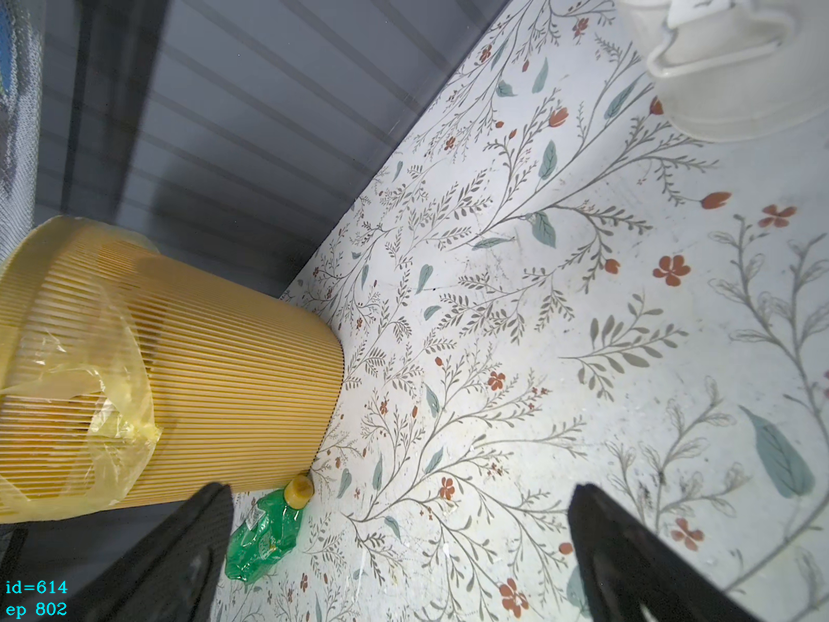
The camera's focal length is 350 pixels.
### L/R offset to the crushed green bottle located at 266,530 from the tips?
Left 16.1 centimeters

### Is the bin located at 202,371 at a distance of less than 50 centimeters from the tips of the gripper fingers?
Yep

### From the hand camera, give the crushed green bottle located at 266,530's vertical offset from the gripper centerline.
Down 33.3 centimeters

